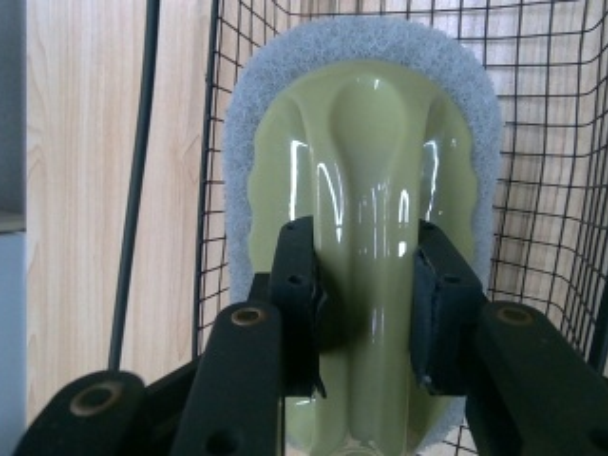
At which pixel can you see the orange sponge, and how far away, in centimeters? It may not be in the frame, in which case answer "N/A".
N/A

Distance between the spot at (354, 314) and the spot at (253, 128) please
6.2 centimeters

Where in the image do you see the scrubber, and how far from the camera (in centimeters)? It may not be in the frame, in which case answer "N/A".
(360, 190), 8.6 centimeters

